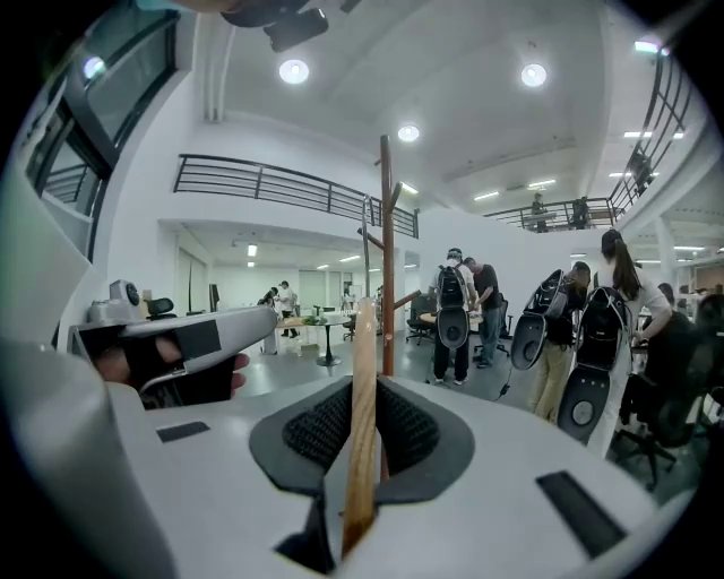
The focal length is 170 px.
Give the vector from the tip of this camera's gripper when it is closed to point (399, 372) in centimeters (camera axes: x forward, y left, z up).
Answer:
(237.0, -54.7, -122.6)

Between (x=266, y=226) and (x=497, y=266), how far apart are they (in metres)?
5.287

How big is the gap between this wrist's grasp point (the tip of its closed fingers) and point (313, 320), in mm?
2784

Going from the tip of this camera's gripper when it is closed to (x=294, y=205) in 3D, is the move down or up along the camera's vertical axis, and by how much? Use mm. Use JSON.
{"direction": "up", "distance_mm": 1824}

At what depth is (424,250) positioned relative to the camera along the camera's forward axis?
208.40 inches

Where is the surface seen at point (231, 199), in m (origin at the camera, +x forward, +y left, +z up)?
(2.467, 2.458, 1.668)

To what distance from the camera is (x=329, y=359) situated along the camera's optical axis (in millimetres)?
2953

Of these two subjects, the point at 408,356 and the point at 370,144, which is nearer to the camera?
the point at 408,356

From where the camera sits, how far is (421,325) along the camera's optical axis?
4.046m

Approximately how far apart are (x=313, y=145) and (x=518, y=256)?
5.826 meters

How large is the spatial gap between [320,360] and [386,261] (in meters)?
2.957

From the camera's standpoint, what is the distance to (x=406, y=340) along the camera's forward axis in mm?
4074

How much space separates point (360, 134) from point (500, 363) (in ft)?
20.448

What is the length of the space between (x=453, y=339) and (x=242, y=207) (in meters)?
4.045

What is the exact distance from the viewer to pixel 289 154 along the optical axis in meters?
3.198

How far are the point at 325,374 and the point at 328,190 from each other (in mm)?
3938

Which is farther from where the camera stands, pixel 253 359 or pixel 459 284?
pixel 253 359

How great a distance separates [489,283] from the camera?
2.270 m

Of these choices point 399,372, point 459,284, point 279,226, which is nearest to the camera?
point 459,284

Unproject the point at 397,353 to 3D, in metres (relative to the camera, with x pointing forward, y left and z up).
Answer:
(3.308, -0.659, -1.279)

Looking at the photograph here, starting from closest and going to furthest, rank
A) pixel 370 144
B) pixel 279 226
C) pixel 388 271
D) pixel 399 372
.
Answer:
1. pixel 388 271
2. pixel 399 372
3. pixel 279 226
4. pixel 370 144

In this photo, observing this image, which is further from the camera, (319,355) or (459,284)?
(319,355)

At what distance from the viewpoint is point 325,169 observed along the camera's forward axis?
148.11 inches

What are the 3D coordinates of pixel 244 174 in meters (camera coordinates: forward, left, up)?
(2.624, 2.395, 2.307)

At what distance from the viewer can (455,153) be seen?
400.2cm

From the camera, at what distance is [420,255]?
543.4 centimetres

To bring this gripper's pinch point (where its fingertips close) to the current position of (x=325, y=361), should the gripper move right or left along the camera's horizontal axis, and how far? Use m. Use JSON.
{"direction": "left", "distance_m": 0.715}
